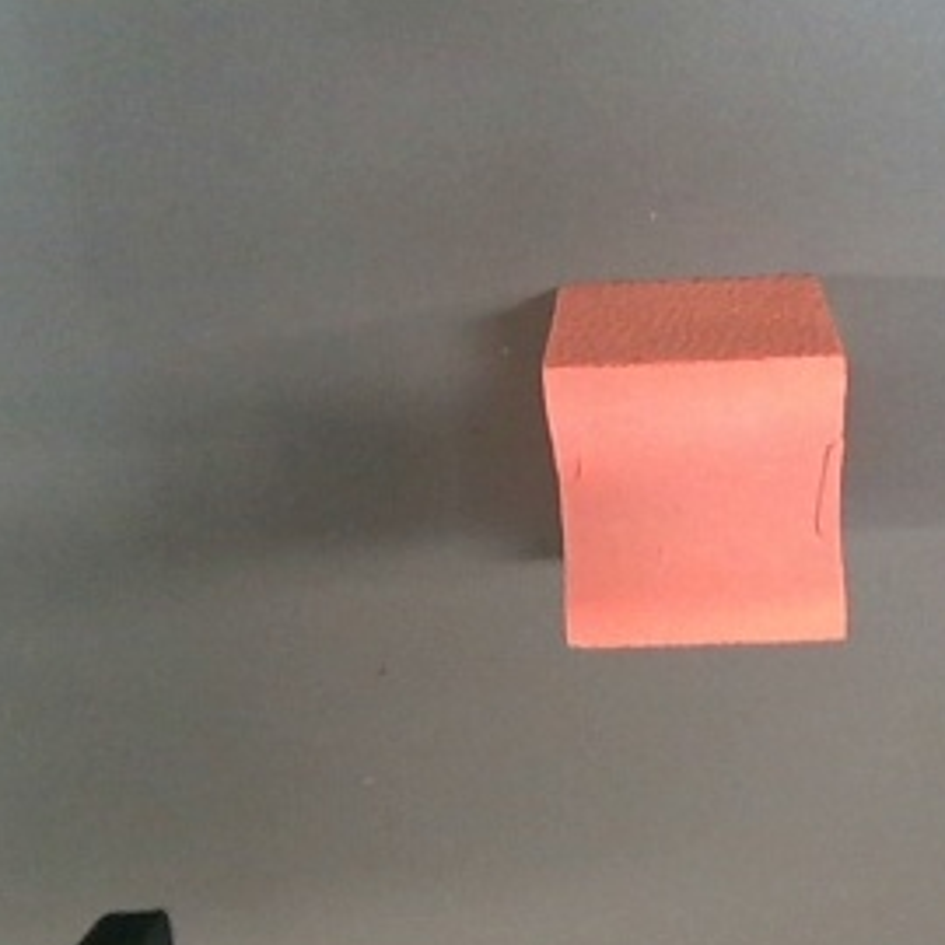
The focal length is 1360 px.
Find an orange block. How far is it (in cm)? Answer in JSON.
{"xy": [694, 393], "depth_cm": 27.2}
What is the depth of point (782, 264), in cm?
31.9
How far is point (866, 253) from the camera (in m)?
0.318
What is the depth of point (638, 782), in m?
0.376
